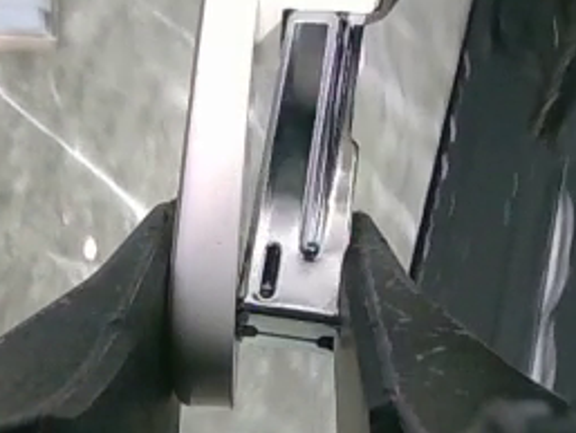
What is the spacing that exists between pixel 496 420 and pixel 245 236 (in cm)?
8.5

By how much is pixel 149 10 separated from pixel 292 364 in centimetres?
16.9

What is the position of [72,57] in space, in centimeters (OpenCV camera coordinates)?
(-9.3, -6.9, 37.8)

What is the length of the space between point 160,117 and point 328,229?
0.266 m

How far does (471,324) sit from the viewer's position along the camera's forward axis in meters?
0.393

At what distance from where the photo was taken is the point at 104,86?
0.378 meters

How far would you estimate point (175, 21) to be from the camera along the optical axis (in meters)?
0.396

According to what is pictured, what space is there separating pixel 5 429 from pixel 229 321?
59 mm

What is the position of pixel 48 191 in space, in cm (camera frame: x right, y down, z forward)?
(-9.7, -1.1, 35.9)

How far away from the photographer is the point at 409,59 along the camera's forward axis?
16.80 inches

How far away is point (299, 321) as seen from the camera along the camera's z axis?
0.121 m

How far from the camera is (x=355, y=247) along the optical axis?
12.4 centimetres

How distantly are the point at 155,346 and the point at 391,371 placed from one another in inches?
1.24

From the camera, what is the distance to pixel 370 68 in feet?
1.373

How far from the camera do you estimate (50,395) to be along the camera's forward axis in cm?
7.5

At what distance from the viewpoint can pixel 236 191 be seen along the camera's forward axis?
0.119 m

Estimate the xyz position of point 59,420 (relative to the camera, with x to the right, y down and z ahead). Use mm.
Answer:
(-16, 14, 65)

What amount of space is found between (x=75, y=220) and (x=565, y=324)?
0.223m
